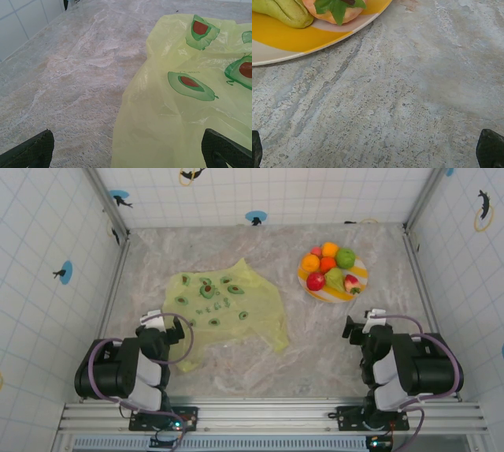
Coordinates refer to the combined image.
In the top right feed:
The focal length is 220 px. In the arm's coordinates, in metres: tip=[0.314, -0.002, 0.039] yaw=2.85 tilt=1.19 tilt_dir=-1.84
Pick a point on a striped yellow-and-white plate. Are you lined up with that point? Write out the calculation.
Striped yellow-and-white plate: pixel (267, 33)
Going straight down, the gripper lands at: (372, 166)
Offset right in the image ≈ -0.089 m
Offset up in the image ≈ 0.107 m
Image right, in the arm's axes = (cos(yaw), sin(yaw)) = (cos(2.85), sin(2.85)) = (-0.958, 0.287)
Image up, in the arm's axes = (-sin(yaw), cos(yaw)) = (-0.287, -0.958)
Move = offset right × image right + offset up × image up = -0.089 × (-0.958, 0.287) + 0.107 × (-0.287, -0.958) = (0.055, -0.128) m
Target = tip + move = (0.314, -0.002) + (0.055, -0.128) = (0.369, -0.130) m
Length of the move = √(0.055² + (-0.128)²) = 0.139 m
Lined up (within 0.02 m)? 0.139 ≥ 0.02, so no
